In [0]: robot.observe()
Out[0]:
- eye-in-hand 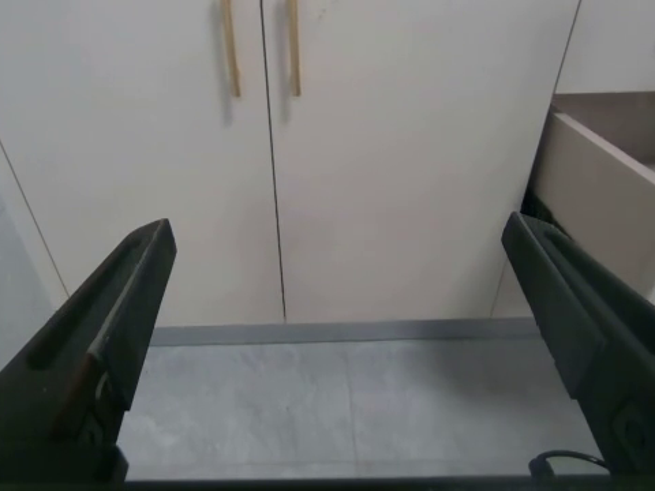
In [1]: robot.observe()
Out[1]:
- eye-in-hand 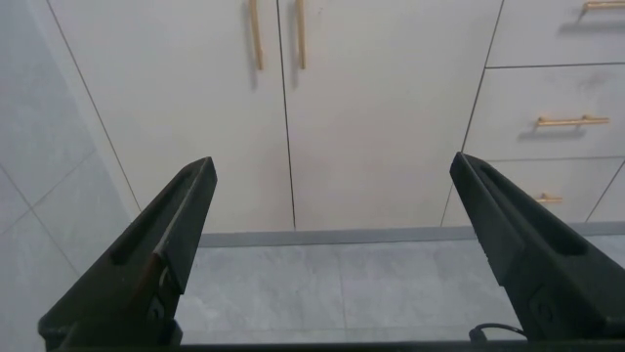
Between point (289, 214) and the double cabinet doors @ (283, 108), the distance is 12.3 inches.
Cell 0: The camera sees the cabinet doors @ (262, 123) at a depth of 25.8 inches.
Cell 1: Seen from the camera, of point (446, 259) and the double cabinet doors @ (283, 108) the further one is point (446, 259).
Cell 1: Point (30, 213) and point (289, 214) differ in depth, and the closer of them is point (30, 213).
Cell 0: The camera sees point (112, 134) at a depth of 25.6 inches.
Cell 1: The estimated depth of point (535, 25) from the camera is 23.5 inches.
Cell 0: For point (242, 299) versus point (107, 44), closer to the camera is point (107, 44).
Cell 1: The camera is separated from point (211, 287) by 36.3 inches.
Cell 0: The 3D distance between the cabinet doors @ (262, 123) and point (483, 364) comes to 27.1 inches.
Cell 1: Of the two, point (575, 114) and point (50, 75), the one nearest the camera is point (50, 75).
